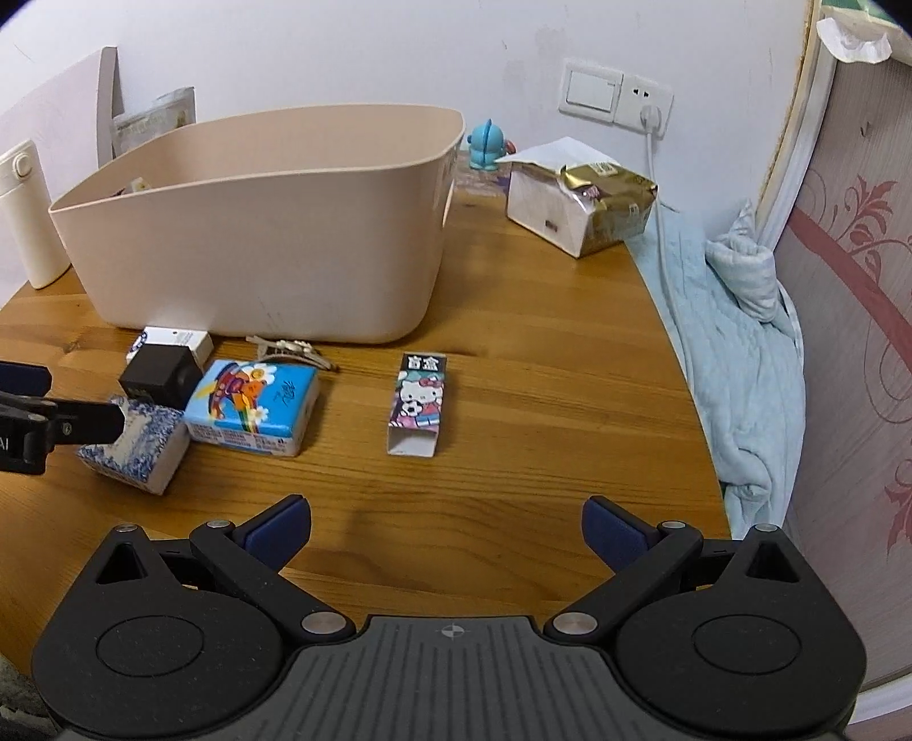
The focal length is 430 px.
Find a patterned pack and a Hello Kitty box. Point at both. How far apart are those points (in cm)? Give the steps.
Patterned pack: pixel (133, 450), depth ≈ 17.1 cm
Hello Kitty box: pixel (419, 404), depth ≈ 20.1 cm
Offset across the image ≈ 14.8 cm
Depth offset = 20.1 - 17.1 = 3.0 cm
Distance = √(offset across the image² + depth offset²) = √(14.8² + 3.0²) = 15.1 cm
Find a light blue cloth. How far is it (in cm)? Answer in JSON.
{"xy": [735, 354], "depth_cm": 40.7}
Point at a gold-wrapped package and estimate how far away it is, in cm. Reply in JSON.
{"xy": [581, 203], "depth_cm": 32.8}
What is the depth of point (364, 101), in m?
0.516
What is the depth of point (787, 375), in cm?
40.1
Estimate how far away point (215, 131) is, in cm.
29.9
